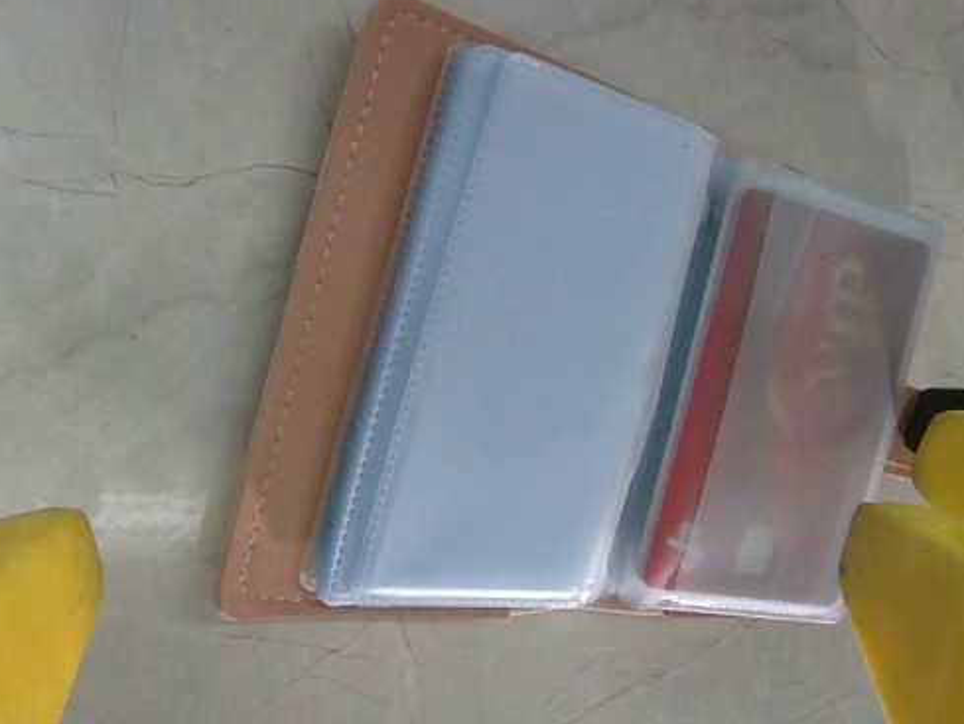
Query: Side offset from my fingertips to the red VIP card at 809,332, in cm? Roughly is fine.
Result: About 7 centimetres to the right, I think.
Query: Along the approach vector, what's the offset from the TCP to the red VIP card at 809,332, in cm? Roughly is fine.
Result: 7 centimetres forward.
Query: How far ahead, along the approach direction, is the card holder at 509,391 from the gripper fingers, in cm? Roughly is fine.
Result: Approximately 4 centimetres.
